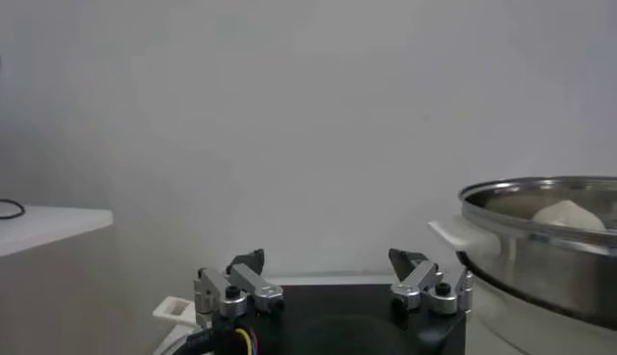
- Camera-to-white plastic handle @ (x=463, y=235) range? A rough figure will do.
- ~31 cm
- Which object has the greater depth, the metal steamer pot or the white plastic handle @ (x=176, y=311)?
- the white plastic handle
